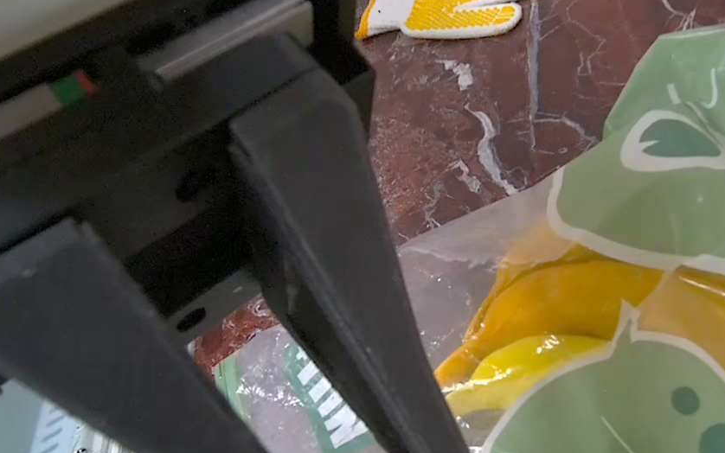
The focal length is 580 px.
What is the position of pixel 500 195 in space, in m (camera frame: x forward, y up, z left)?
(0.350, 0.016, -0.085)

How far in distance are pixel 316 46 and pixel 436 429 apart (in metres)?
0.077

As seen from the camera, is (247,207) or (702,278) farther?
(702,278)

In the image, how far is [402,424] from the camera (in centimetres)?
9.7

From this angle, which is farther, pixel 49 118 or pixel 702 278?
pixel 702 278

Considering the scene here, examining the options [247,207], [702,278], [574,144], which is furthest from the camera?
[574,144]

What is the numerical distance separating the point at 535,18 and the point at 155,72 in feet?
1.314

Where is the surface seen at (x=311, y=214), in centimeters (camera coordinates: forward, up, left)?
(9.8, 0.1, 0.8)

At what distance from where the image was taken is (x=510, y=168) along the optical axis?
1.180 feet

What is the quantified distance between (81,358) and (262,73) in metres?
0.050

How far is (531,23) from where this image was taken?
447mm

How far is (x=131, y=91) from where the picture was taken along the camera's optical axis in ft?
0.330

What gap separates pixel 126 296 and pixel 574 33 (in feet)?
1.305

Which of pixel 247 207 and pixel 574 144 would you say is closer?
pixel 247 207

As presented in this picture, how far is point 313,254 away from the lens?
0.319ft

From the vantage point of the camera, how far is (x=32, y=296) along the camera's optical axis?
0.275ft

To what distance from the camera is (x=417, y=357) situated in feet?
0.323

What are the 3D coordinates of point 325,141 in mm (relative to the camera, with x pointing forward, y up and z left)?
(101, 12, 5)

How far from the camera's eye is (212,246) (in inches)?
5.26

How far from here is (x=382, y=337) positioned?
0.320 ft

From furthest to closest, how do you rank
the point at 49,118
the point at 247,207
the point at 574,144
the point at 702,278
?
the point at 574,144, the point at 702,278, the point at 247,207, the point at 49,118

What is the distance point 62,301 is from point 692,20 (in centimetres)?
39.4
